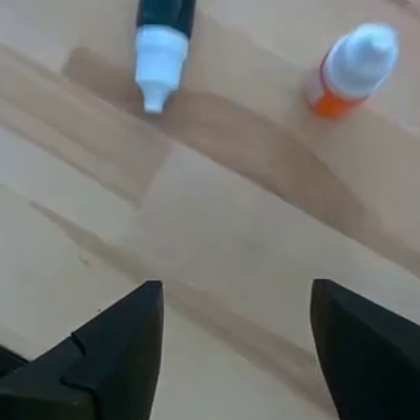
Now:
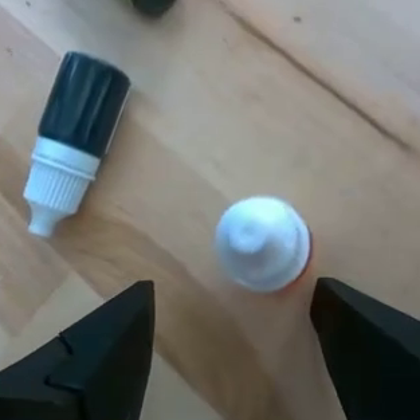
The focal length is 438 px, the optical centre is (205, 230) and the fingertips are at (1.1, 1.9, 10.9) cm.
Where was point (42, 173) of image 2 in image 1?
[151, 57]
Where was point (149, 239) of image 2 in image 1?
[234, 102]
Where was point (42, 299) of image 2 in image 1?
[154, 171]
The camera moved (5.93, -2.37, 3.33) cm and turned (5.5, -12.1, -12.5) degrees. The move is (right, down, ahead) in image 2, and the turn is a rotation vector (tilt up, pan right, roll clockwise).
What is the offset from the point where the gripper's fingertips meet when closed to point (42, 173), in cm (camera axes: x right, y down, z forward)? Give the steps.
In image 1: (151, 57)
Lens distortion: small
With the camera's turn undone = (151, 57) rotated by (-5.5, 12.1, 12.5) degrees = (277, 106)
Shift in x = 277 - 42 = 235 px
Pixels from centre = 277 - 205 = 72 px
Depth = (focal length × move right - pixels from centre × move ahead) / shift = (438 × 5.93 - 72 × 3.33) / 235 = (2597.34 - 239.76) / 235 = 2357.58 / 235 = 10.0 cm
Right of the camera = (x - centre x) × depth / focal length = (42 - 205) × 10.0 / 438 = -3.7 cm
Down from the camera = (y - centre y) × depth / focal length = (173 - 230) × 10.0 / 438 = -1.3 cm
From the fingertips = (right, down, depth) - fingertips = (-3.7, -1.3, 10.0) - (1.1, 1.9, 10.9) = (-4.8, -3.2, -0.9) cm
Would the fingertips close on that exact spot? no
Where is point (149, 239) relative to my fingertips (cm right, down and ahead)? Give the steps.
In image 1: (234, 102)
Lens distortion: small
With the camera's turn undone = (234, 102) rotated by (-5.5, 12.1, 12.5) degrees = (351, 161)
Shift in x = 351 - 149 = 202 px
Pixels from centre = 351 - 205 = 146 px
Depth = (focal length × move right - pixels from centre × move ahead) / shift = (438 × 5.93 - 146 × 3.33) / 202 = (2597.34 - 486.18) / 202 = 2111.16 / 202 = 10.5 cm
Right of the camera = (x - centre x) × depth / focal length = (149 - 205) × 10.5 / 438 = -1.3 cm
Down from the camera = (y - centre y) × depth / focal length = (239 - 230) × 10.5 / 438 = 0.2 cm
From the fingertips = (right, down, depth) - fingertips = (-1.3, 0.2, 10.5) - (1.1, 1.9, 10.9) = (-2.4, -1.7, -0.4) cm
Would the fingertips close on that exact spot? maybe
